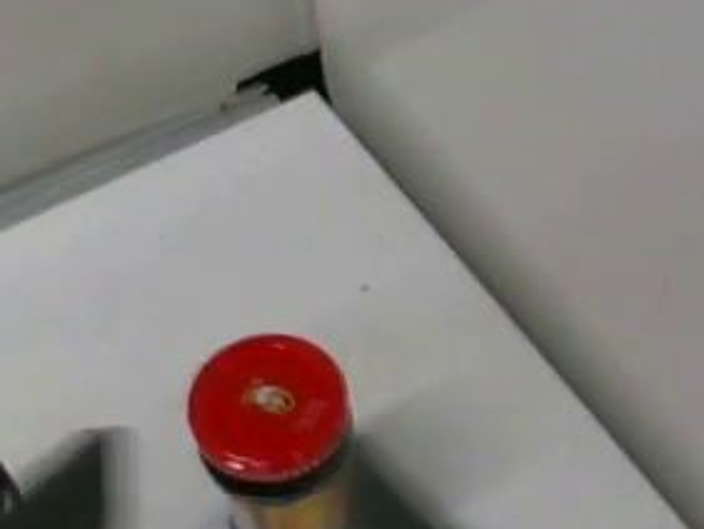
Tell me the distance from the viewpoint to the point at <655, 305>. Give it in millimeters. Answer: Somewhere near 454 millimeters.
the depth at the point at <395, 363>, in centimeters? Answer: Its depth is about 54.1 centimeters.
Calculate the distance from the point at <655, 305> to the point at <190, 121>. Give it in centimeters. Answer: It comes to 33.7 centimeters.
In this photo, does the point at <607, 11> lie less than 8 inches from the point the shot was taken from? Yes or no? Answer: no
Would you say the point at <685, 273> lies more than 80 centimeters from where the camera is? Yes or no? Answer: no
